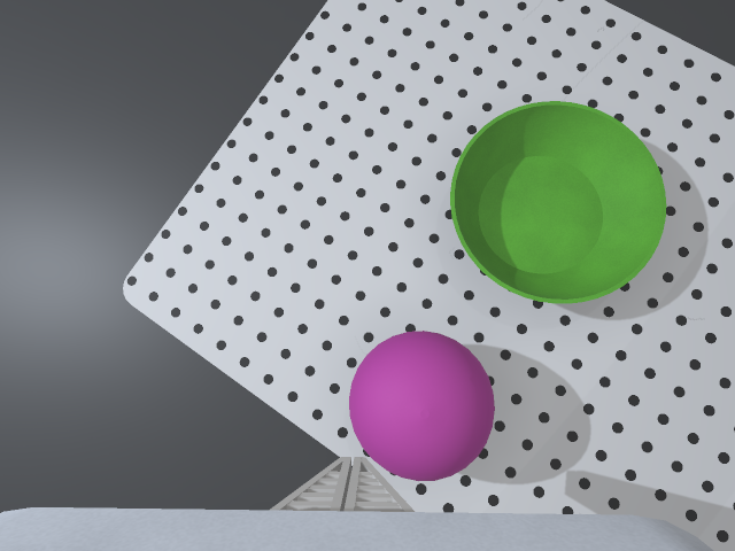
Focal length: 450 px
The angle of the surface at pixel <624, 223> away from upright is 37 degrees.
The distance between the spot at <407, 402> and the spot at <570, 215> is 14.3 cm.
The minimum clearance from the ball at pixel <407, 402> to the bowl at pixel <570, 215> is 3.4 cm.
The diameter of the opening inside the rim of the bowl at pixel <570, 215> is 9.9 cm.
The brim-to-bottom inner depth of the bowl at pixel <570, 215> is 2.6 cm.
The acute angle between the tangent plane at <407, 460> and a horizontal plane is 39 degrees.
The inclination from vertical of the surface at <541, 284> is 37 degrees.
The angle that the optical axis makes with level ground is 81 degrees.
